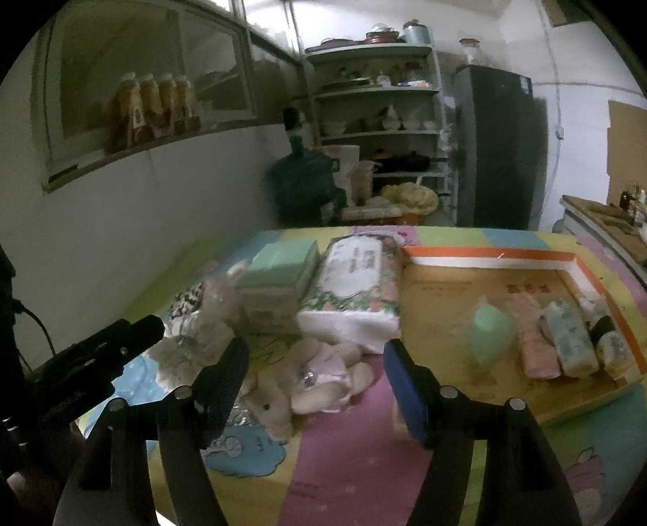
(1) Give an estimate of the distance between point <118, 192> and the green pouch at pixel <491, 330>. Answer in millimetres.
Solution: 581
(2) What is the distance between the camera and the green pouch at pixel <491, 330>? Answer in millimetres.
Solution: 164
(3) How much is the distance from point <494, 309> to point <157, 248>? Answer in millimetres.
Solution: 569
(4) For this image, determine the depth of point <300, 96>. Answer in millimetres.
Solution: 1554
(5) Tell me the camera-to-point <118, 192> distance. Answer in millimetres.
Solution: 336
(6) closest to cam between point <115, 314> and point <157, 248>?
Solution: point <115, 314>
